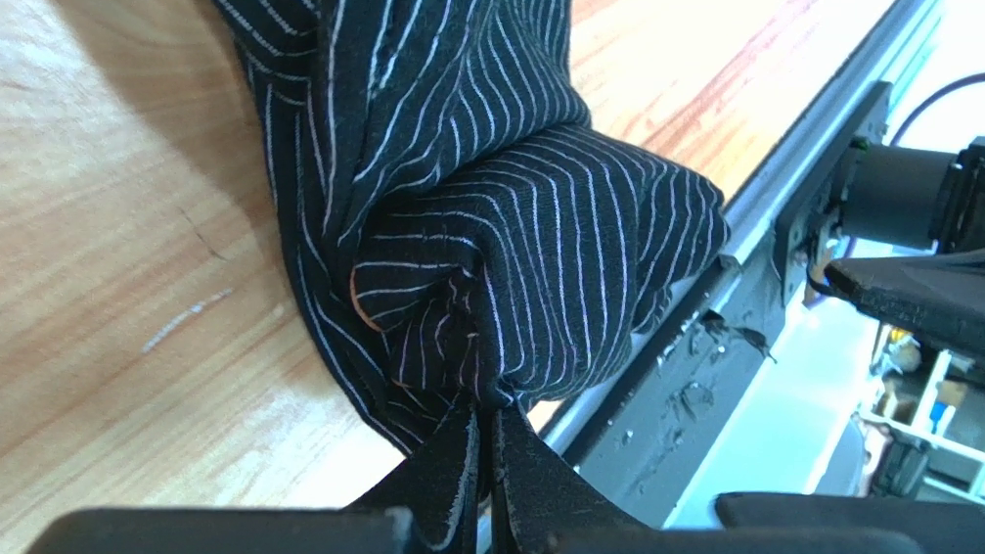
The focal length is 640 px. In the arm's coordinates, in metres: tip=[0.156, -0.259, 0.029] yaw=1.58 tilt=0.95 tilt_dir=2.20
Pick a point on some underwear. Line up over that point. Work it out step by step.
Underwear: at (502, 235)
Spot straight below the gripper: (414, 363)
Gap right in the image ≈ -0.010 m, ignoring height (the point only appears right of the landing spot because of the viewpoint)
Gap up in the image ≈ 0.042 m
Image right, in the arm's axes = (cos(yaw), sin(yaw)) = (cos(1.58), sin(1.58)) = (-0.009, 1.000)
Image up, in the arm's axes = (-sin(yaw), cos(yaw)) = (-1.000, -0.009)
Move = gap right × image right + gap up × image up = -0.010 × (-0.009, 1.000) + 0.042 × (-1.000, -0.009) = (-0.042, -0.010) m
Target = tip + move = (0.156, -0.259) + (-0.042, -0.010) = (0.114, -0.269) m
Length of the move = √((-0.042)² + (-0.010)²) = 0.043 m
Already lined up (within 0.02 m)? 0.043 ≥ 0.02, so no
